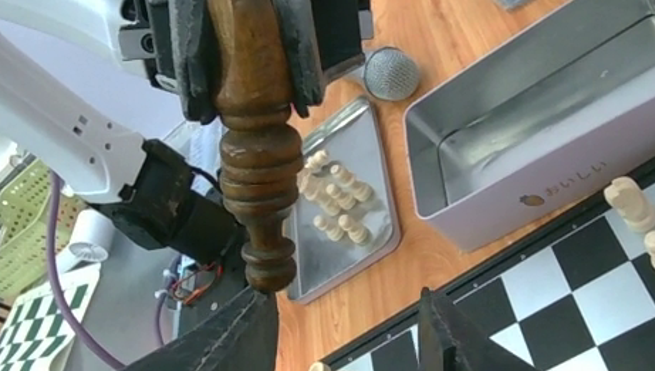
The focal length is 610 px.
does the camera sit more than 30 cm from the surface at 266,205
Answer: No
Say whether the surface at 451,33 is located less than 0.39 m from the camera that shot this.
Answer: No
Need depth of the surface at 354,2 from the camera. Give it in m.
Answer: Depth: 0.182 m.
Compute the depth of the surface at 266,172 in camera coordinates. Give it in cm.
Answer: Maybe 12.1 cm.
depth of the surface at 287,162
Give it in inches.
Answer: I'd estimate 4.8 in.
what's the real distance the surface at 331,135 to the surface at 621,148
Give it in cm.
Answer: About 32.5 cm, straight-line.
